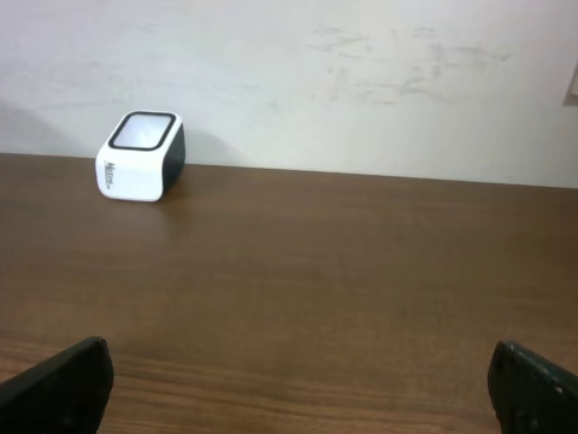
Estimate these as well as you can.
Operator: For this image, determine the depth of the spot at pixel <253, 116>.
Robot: 602 millimeters
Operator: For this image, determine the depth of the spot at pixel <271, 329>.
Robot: 330 millimeters
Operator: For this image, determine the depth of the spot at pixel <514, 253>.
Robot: 439 millimeters
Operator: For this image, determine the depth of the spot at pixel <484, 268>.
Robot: 414 millimeters
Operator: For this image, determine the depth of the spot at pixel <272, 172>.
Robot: 621 millimeters
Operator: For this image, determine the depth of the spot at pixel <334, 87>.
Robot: 570 millimeters
